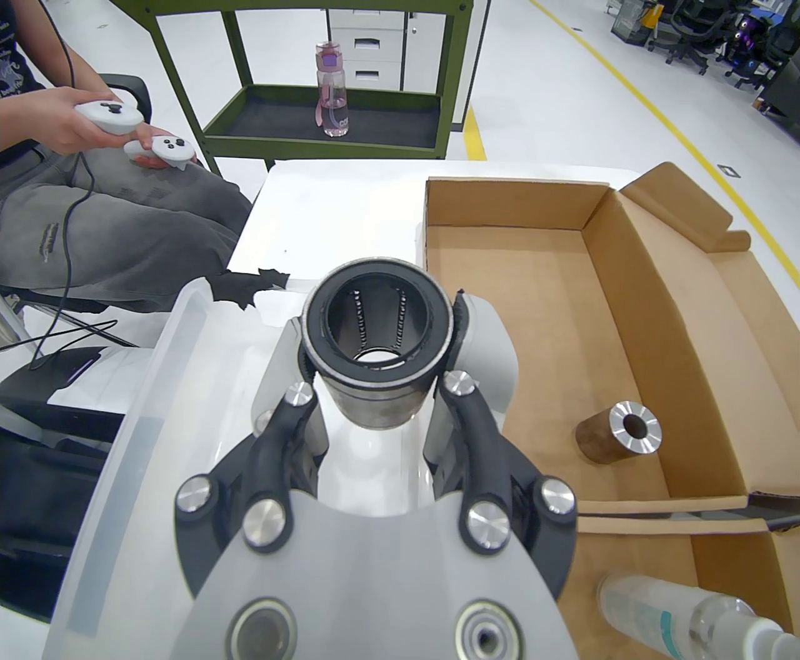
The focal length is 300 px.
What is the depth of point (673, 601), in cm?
13.9
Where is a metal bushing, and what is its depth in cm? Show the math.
Position in the image: (620, 433)
Endpoints: (576, 442), (659, 422)
Span in the image = √((659 - 576)² + (442 - 422)²) = 85 px
Real span ≈ 6.3 cm
Depth = focal length · real span / span in the image = 300 · 6.3 / 85 = 22.2 cm
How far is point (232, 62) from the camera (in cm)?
215.3
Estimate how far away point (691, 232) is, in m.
0.356
